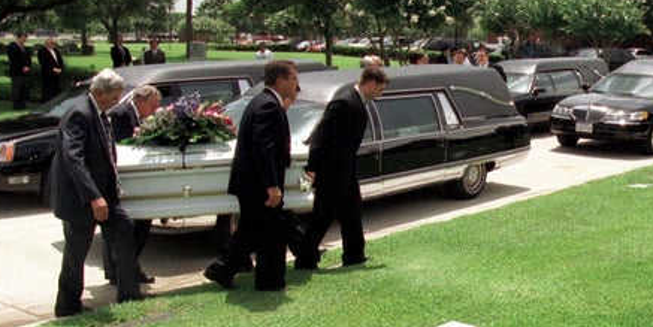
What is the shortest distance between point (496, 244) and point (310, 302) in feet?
7.85

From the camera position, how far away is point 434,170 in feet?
34.0

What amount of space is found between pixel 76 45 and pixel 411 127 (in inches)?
2402

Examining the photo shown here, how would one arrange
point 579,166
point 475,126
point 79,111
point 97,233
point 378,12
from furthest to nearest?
point 378,12 > point 579,166 > point 475,126 > point 97,233 > point 79,111

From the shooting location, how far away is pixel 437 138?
1038 cm

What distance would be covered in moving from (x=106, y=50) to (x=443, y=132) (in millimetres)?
64321

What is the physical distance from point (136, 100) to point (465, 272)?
3.61 m

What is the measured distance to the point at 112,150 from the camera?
21.0 ft

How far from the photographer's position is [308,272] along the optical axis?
23.0 feet

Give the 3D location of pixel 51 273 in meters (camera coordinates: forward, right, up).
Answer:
(7.62, -2.39, -0.96)

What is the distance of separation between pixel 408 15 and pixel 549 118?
1238 cm

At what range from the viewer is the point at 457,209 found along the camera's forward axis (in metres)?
10.5

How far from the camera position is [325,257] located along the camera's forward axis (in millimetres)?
7746

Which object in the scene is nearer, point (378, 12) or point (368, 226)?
point (368, 226)

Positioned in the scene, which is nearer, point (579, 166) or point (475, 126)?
point (475, 126)

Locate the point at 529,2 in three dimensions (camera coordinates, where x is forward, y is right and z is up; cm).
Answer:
(4625, 1103, 876)

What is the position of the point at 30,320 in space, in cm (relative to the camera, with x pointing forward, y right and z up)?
(636, -214, -114)

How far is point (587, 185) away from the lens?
11.4m

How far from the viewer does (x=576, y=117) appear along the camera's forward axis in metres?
15.9

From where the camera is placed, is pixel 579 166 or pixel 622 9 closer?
pixel 579 166

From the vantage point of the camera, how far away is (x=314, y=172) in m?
7.10

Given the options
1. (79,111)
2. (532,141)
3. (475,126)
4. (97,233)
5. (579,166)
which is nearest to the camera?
(79,111)

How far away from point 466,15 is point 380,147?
78.8 feet
